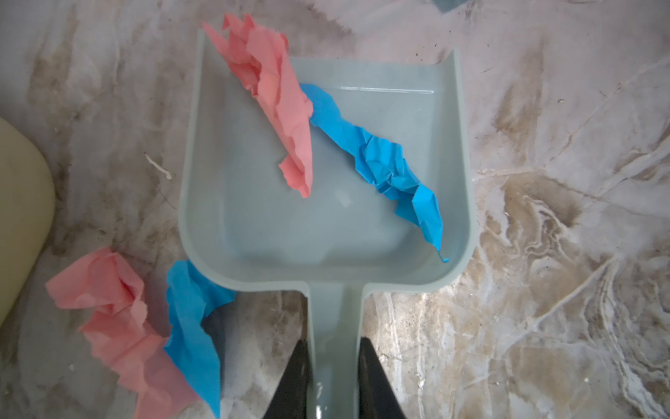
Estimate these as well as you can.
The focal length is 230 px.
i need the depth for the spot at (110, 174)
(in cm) approx. 12.8cm
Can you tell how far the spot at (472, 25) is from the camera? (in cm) approx. 13.1cm
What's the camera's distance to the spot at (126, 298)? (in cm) approx. 11.9cm
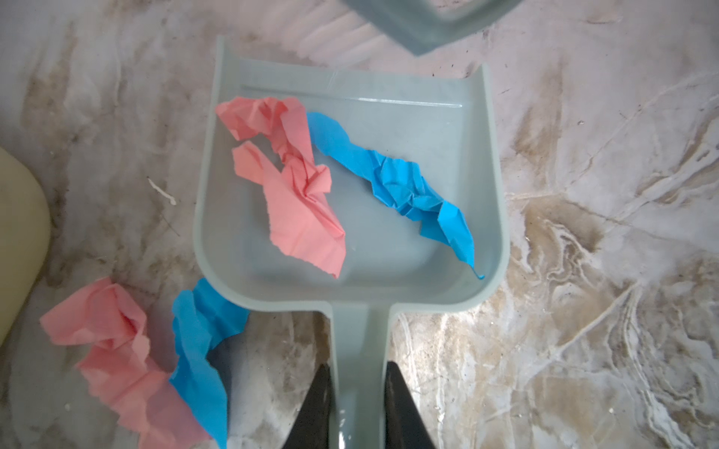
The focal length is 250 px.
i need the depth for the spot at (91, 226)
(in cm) approx. 12.9cm
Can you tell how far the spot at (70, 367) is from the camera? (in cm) approx. 12.7cm
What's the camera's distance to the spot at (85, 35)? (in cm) approx. 13.1cm
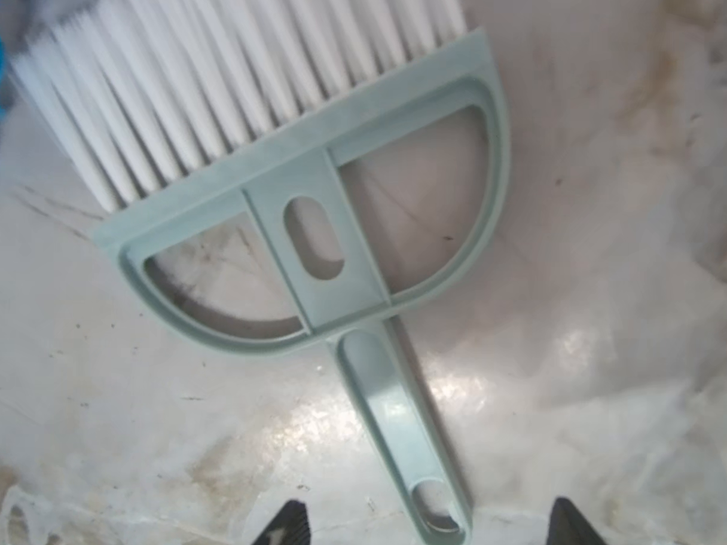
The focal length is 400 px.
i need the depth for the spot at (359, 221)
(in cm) approx. 10.6cm
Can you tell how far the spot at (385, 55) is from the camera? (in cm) approx. 9.5cm
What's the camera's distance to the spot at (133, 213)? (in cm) approx. 12.1cm
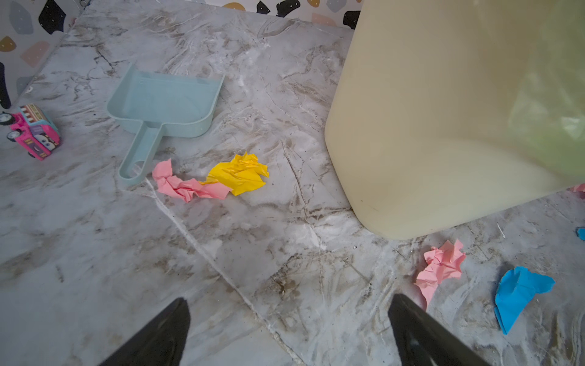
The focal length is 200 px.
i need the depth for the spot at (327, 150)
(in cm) approx. 28.5cm
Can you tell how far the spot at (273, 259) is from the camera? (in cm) approx. 21.6cm
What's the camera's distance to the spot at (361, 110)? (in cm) approx. 18.2cm
